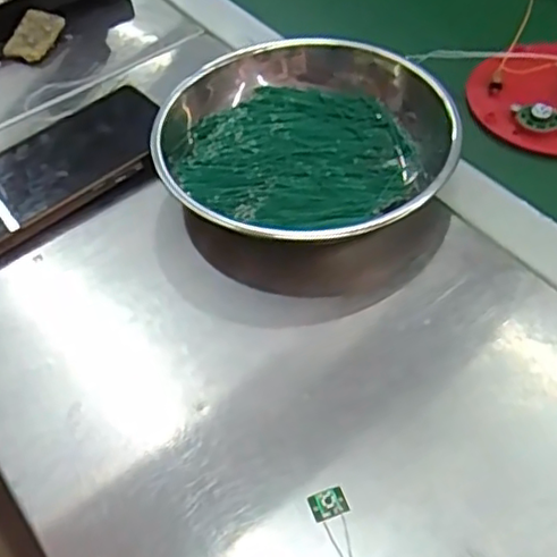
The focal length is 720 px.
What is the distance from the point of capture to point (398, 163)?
0.47 metres

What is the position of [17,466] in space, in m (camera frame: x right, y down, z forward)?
(-0.132, 0.095, 0.356)

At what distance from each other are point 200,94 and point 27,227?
0.15 meters

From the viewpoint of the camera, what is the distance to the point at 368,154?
0.48 metres

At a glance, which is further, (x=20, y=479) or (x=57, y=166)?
(x=57, y=166)

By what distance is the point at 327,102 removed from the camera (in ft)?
1.69

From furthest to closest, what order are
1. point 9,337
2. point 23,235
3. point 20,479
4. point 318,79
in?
point 318,79
point 23,235
point 9,337
point 20,479

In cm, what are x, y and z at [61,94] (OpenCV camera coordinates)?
(-17.1, -14.5, 56.1)

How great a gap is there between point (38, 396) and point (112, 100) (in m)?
0.24

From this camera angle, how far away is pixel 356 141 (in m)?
0.49

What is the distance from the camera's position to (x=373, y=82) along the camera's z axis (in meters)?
0.47

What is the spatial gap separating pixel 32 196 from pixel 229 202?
133mm

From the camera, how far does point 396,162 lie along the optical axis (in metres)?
0.47

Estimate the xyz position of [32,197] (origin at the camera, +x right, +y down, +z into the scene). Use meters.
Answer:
(-0.161, -0.053, 0.463)

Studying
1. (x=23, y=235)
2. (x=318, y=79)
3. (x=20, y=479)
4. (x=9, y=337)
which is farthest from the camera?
(x=318, y=79)

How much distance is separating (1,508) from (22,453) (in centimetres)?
87.3

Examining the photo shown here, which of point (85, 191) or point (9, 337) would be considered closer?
point (9, 337)

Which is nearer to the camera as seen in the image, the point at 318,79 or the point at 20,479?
the point at 20,479

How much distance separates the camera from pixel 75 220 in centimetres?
46.7

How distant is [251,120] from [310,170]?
6.8cm

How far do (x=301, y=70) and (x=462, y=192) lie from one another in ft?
0.45

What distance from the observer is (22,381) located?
389mm

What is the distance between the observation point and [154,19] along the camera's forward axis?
0.66 m
